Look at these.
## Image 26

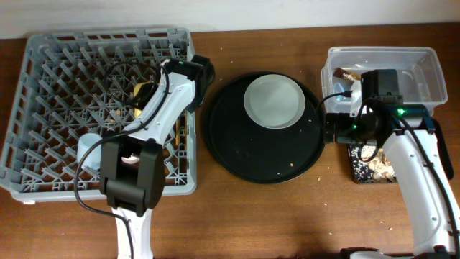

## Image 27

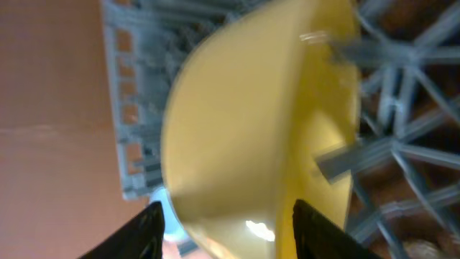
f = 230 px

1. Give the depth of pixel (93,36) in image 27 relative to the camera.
The camera is 0.46 m from pixel (93,36) in image 27.
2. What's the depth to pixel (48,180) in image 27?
0.46 m from the camera.
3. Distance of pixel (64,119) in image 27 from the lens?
Pixel (64,119) in image 27 sits about 0.45 m away.
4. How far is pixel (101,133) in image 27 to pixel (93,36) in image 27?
roughly 0.20 m
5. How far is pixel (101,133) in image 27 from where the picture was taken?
That's 0.49 m.
